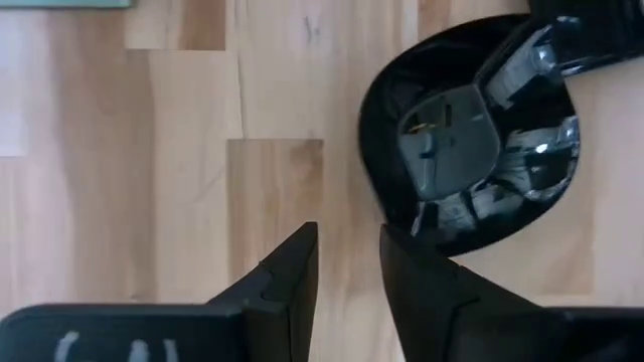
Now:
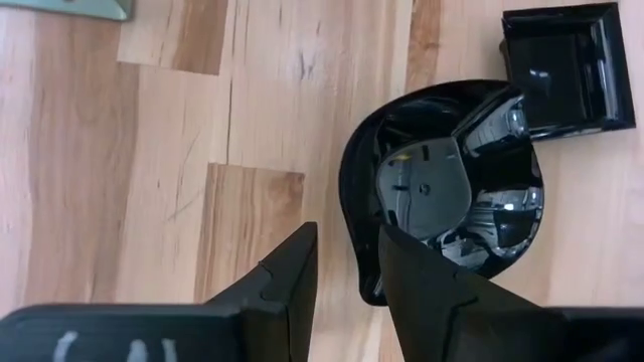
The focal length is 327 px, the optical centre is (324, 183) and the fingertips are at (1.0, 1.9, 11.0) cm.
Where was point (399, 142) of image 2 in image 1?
[417, 96]
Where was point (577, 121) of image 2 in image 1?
[615, 48]
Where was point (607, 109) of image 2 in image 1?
out of view
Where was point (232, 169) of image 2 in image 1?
[251, 143]
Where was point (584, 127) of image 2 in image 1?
[624, 54]
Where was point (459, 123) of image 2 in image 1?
[479, 67]
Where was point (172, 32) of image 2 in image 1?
[175, 13]
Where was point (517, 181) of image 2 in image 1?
[549, 120]
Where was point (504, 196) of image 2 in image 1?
[535, 138]
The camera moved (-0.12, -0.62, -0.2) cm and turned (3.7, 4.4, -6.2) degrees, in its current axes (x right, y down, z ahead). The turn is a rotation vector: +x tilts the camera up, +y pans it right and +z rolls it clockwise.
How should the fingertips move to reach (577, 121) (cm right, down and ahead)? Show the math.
In image 1: (615, 48)
Lens distortion: small
Without the rotation = (615, 48) rotated by (-3.7, -4.4, 6.2) degrees = (578, 108)
Disparity in y = 108 − 121 = -13 px
Pixels from centre = 108 − 183 = -75 px
Depth = (focal length × move down − pixels from centre × move ahead) ÷ disparity = (327 × (-0.62) − (-75) × (-0.2)) ÷ (-13) = (-202.74 − 15) ÷ (-13) = -217.74 ÷ (-13) = 16.7 cm
Right of the camera ≈ 13.1 cm
Down from the camera ≈ -3.3 cm
From the fingertips = (right, down, depth) − fingertips = (13.1, -3.3, 16.7) − (1.0, 1.9, 11.0) = (12.1, -5.2, 5.7) cm
Between the fingers? no
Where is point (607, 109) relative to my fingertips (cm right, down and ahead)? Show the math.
In image 1: out of view, so can't triangulate
Estimated depth ≈ 16.2 cm
Right of the camera ≈ 14.2 cm
Down from the camera ≈ -3.8 cm
From the fingertips = (right, down, depth) − fingertips = (14.2, -3.8, 16.2) − (1.0, 1.9, 11.0) = (13.2, -5.7, 5.2) cm
Between the fingers? no
